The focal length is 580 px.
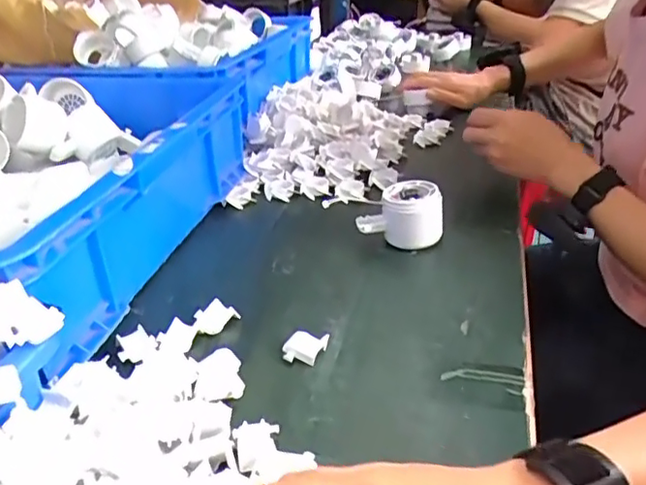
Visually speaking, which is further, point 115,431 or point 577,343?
point 577,343

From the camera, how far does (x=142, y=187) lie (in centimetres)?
49.0

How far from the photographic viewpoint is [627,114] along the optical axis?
2.079ft

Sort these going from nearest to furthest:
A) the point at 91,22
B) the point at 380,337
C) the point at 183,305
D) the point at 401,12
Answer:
the point at 380,337 → the point at 183,305 → the point at 91,22 → the point at 401,12

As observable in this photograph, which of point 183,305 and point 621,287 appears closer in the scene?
point 183,305

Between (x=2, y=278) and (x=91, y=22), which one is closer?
(x=2, y=278)

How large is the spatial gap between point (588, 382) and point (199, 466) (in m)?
0.527

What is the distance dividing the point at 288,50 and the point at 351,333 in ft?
1.878

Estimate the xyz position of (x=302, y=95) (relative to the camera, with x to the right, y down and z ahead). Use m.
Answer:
(-0.030, -0.216, 0.858)

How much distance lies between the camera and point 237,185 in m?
0.700

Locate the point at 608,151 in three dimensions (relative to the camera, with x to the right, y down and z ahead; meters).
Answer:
(0.322, -0.102, 0.657)

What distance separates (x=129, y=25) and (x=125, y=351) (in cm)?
46.1

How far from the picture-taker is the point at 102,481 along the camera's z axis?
0.304 m

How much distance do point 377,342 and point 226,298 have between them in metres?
0.147

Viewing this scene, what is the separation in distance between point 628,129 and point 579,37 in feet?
1.119

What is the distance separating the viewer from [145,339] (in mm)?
463

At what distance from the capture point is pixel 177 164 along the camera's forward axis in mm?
555

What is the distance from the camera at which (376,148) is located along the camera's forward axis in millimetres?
746

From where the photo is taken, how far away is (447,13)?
1377 millimetres

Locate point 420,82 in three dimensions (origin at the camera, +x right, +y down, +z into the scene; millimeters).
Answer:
(155, -252, 924)

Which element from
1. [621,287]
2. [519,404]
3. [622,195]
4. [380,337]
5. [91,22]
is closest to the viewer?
[519,404]

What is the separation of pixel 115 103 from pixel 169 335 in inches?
15.06

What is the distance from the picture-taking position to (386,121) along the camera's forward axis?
2.650 ft
